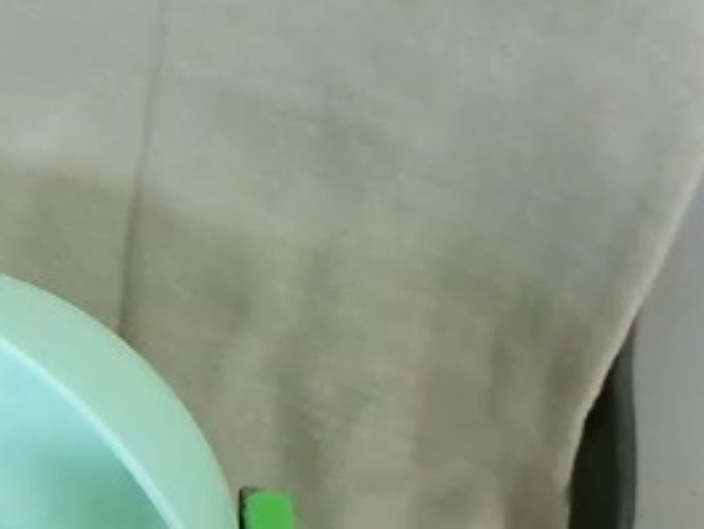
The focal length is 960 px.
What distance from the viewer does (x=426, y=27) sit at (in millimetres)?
180

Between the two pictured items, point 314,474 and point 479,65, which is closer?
point 479,65

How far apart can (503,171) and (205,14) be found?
6.6 cm

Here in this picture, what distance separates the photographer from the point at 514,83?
0.18 metres

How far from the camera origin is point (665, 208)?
0.17 meters

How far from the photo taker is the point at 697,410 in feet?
0.65

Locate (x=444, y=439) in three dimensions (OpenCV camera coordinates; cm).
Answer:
(2.0, 3.6, 19.8)

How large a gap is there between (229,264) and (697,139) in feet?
0.31

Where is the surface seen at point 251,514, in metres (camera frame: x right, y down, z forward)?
(-0.014, 0.036, 0.136)

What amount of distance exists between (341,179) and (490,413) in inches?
2.21

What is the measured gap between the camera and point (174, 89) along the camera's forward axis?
0.628 feet

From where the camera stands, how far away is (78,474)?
152 millimetres

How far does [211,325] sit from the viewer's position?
19.8 centimetres

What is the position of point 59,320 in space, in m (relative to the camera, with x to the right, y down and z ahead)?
(-0.041, 0.008, 0.131)

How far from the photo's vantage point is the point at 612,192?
17.4 cm

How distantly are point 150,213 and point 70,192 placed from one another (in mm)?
18

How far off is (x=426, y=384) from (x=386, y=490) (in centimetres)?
2.5

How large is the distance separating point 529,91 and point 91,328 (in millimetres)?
93

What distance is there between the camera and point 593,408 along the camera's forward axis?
17.3 centimetres
